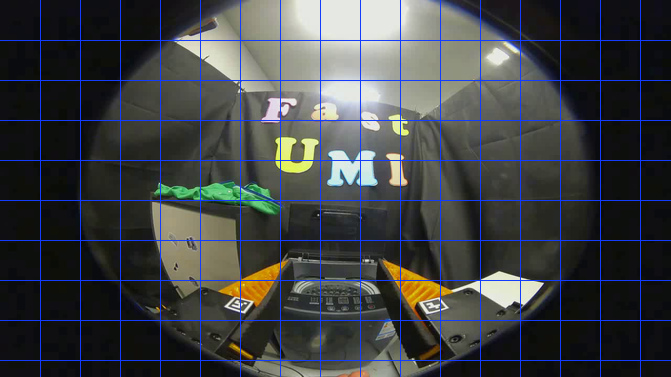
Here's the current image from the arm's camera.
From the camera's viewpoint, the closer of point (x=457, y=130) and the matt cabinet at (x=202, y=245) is the matt cabinet at (x=202, y=245).
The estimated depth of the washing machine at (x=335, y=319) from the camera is 26.0 cm.
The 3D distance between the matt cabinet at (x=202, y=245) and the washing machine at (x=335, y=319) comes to 31.6 cm.
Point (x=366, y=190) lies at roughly 120.7 cm from the camera.
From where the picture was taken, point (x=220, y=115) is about 96.8 cm away.
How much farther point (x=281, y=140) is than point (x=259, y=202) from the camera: 81.9 cm.
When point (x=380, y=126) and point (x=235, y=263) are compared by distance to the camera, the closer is point (x=235, y=263).
